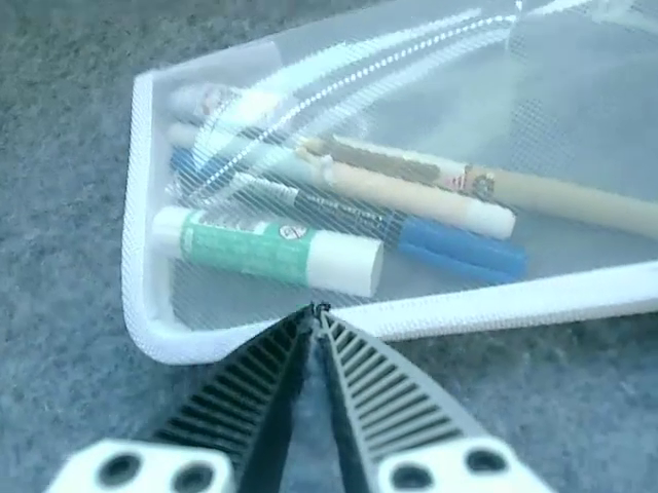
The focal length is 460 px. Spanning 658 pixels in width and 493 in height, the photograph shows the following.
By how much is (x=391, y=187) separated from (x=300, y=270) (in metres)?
0.047

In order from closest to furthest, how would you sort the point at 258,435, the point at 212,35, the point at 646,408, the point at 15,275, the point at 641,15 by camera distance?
1. the point at 258,435
2. the point at 646,408
3. the point at 641,15
4. the point at 15,275
5. the point at 212,35

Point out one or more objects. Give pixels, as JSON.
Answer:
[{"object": "green glue stick", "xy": [269, 251]}]

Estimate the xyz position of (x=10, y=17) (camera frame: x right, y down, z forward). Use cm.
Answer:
(-18.8, -13.5, 27.2)

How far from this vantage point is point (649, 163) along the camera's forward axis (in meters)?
0.157

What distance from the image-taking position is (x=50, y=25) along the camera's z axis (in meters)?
0.260

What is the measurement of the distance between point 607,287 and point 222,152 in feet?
0.496

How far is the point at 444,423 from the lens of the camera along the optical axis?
0.086 m

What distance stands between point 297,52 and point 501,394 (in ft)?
0.538

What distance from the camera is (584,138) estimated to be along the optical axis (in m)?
0.165

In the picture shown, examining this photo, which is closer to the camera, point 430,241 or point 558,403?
point 558,403

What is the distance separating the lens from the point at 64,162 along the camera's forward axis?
8.67 inches

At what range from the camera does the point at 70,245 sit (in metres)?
0.202

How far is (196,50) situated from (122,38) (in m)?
0.047

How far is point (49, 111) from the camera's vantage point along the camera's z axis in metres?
0.235

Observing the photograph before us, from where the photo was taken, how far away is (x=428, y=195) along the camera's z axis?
0.171 metres

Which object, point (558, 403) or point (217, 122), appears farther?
point (217, 122)

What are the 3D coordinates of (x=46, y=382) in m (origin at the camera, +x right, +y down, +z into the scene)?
(-0.111, 0.053, 0.182)
